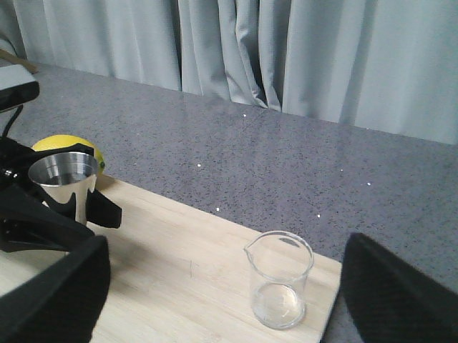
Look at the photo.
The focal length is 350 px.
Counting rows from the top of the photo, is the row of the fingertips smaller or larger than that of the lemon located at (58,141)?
Larger.

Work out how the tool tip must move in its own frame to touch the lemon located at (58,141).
19.6 cm to the left / 4.7 cm down / 29.3 cm forward.

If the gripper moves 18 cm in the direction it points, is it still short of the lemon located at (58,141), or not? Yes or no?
Yes.

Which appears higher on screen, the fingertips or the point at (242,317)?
The fingertips.

